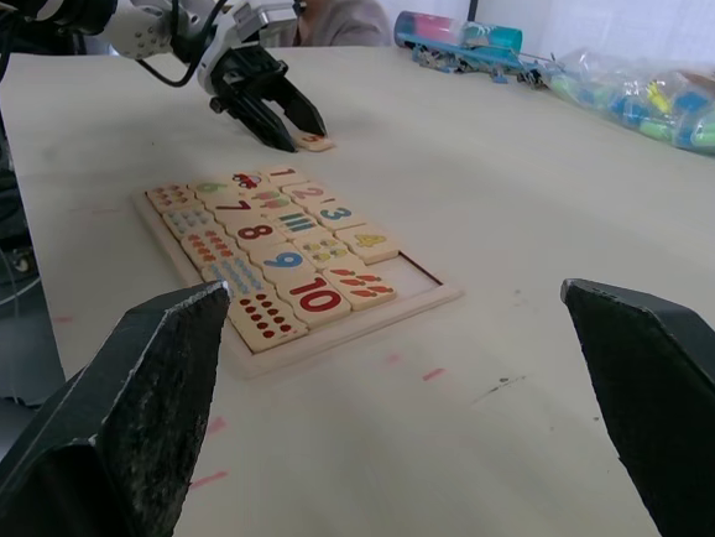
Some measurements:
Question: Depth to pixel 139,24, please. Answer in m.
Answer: About 0.404 m.

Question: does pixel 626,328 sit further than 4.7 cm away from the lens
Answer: Yes.

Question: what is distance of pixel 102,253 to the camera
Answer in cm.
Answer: About 27.3 cm.

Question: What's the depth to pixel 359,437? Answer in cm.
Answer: About 18.2 cm.

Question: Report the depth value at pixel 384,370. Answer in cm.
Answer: About 21.2 cm.

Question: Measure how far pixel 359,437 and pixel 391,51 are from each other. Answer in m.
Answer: About 0.843 m.

